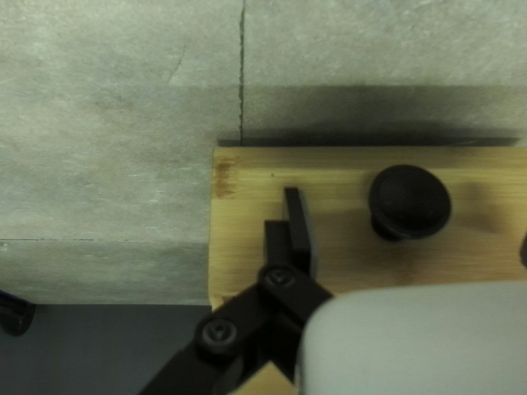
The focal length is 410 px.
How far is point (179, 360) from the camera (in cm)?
9.3
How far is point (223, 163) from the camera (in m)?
0.178
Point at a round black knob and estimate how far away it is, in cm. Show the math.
Position in the image: (409, 200)
Edge pixels: (368, 206), (449, 197)
Apparent size = sqrt((449 - 368)^2 + (206 - 197)^2) = 81 px
Actual size ≈ 3.2 cm
Distance = focal length * actual size / apparent size = 410 * 3.2 / 81 = 16.2 cm
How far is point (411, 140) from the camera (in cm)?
20.4
